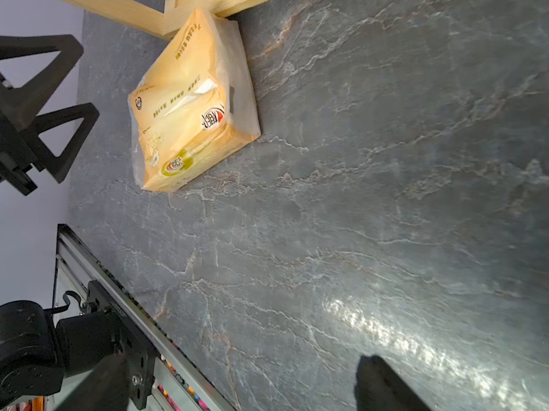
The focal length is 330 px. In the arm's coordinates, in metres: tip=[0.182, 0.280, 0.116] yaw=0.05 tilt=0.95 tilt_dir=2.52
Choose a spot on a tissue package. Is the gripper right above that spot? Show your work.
Tissue package: pixel (193, 98)
Where the gripper would land: (392, 311)
Error right in the picture ≈ -0.126 m
Error up in the picture ≈ 0.125 m
Picture right, in the arm's axes = (cos(yaw), sin(yaw)) = (cos(0.05), sin(0.05)) = (0.999, 0.050)
Picture up, in the arm's axes = (-sin(yaw), cos(yaw)) = (-0.050, 0.999)
Move = error right × picture right + error up × picture up = -0.126 × (0.999, 0.050) + 0.125 × (-0.050, 0.999) = (-0.132, 0.119) m
Goal = tip + move = (0.182, 0.280) + (-0.132, 0.119) = (0.050, 0.399) m
Distance to move = √((-0.132)² + 0.119²) = 0.178 m
Lined up (within 0.02 m)? 0.178 ≥ 0.02, so no
